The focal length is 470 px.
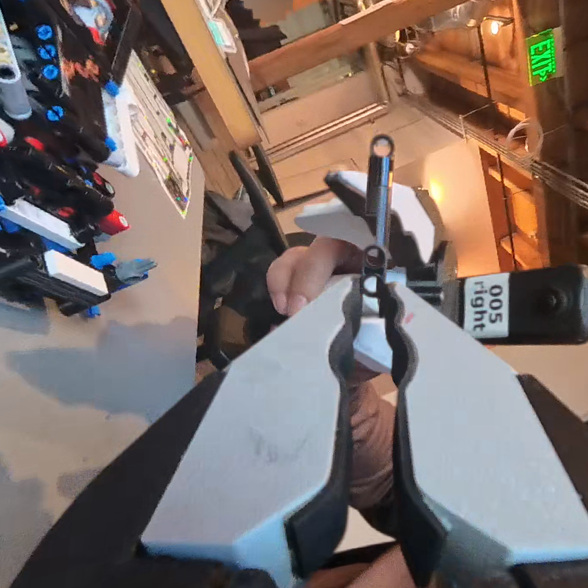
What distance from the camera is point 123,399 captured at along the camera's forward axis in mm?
210

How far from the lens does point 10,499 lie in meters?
0.14

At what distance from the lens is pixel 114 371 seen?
0.21 m

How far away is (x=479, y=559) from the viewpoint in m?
0.06

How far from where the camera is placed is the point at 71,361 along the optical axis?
192 millimetres

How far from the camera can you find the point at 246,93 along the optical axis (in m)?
0.63

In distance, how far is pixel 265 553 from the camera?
0.06 meters

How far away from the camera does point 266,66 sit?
359.9 cm
